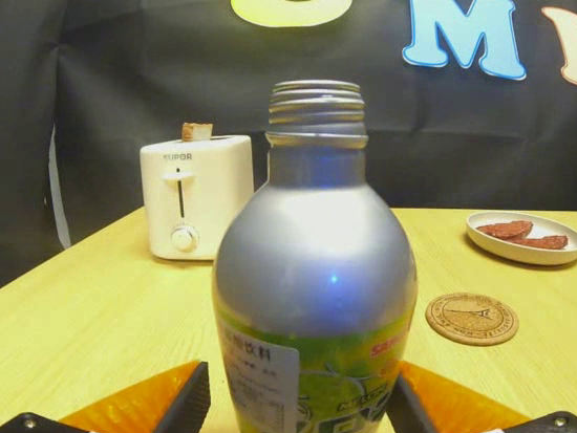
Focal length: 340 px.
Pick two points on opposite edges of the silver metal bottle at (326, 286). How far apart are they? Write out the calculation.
Physical span: about 5.8 cm
Edges: (213, 286), (415, 286)
Apparent span = 415 - 213 = 202 px
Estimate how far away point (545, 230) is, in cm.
48.4
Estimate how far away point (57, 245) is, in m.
0.703
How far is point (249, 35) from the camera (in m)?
0.611
